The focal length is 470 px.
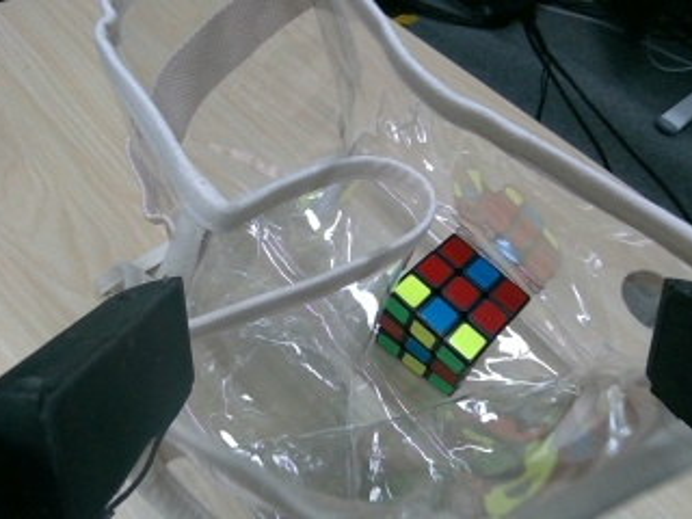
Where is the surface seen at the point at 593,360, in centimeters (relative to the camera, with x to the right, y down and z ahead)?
(15.7, 6.4, 28.7)

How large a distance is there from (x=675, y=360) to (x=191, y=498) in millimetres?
227

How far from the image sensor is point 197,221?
134 mm

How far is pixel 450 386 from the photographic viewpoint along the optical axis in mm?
257

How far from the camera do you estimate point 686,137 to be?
4.528 ft

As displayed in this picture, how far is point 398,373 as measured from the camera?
0.898 ft

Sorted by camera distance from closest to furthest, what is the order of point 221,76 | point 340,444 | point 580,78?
point 221,76 < point 340,444 < point 580,78

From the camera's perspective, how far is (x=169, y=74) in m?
0.198

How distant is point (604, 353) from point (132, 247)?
0.308m

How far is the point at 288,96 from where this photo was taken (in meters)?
0.389

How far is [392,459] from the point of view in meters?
0.250

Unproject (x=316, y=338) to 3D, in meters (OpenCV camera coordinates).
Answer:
(-0.017, 0.047, 0.281)

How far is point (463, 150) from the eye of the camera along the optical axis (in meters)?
0.366

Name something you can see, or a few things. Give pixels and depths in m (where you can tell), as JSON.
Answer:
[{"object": "white handles", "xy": [275, 200]}, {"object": "puzzle cube", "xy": [453, 314], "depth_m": 0.234}]

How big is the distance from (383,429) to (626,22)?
189.6 cm

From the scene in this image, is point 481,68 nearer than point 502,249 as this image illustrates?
No

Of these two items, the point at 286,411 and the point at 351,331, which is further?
the point at 351,331

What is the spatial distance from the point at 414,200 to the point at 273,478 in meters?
0.204
